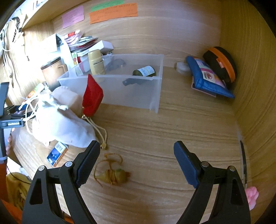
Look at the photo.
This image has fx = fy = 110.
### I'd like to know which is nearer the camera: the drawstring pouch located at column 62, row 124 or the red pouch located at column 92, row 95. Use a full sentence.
Weighing the drawstring pouch located at column 62, row 124 against the red pouch located at column 92, row 95 for camera distance, the nearer is the drawstring pouch.

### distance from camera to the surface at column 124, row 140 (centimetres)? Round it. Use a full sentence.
The surface at column 124, row 140 lies at roughly 18 cm from the camera.

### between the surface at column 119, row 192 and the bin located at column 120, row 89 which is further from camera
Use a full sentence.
Of the two, the surface at column 119, row 192 and the bin located at column 120, row 89, the farther is the bin located at column 120, row 89.

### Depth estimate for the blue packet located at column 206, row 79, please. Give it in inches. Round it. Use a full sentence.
In camera coordinates, the blue packet located at column 206, row 79 has a depth of 8 in.

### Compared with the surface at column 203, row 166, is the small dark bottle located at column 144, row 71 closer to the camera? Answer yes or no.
no

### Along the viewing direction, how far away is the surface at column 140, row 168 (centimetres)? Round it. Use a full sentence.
The surface at column 140, row 168 has a depth from the camera of 14 cm.

